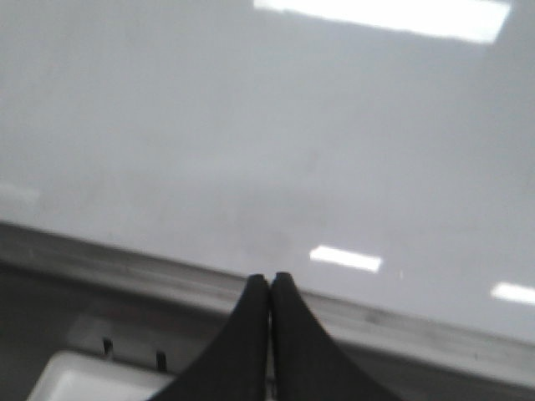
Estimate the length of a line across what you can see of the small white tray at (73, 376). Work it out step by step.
Physical size ~ 9.3 cm
Edges: (41, 376), (170, 376)
Size in the image = 170 - 41 = 129 px
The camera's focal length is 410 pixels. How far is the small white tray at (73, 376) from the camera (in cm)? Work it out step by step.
Depth = focal length * physical size / size in the image = 410 * 9.3 / 129 = 29.6 cm
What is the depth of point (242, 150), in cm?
20.4
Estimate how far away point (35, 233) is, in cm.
20.6
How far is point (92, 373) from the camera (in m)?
0.308
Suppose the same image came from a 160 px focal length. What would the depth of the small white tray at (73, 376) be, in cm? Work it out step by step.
Depth = focal length * physical size / size in the image = 160 * 9.3 / 129 = 11.5 cm
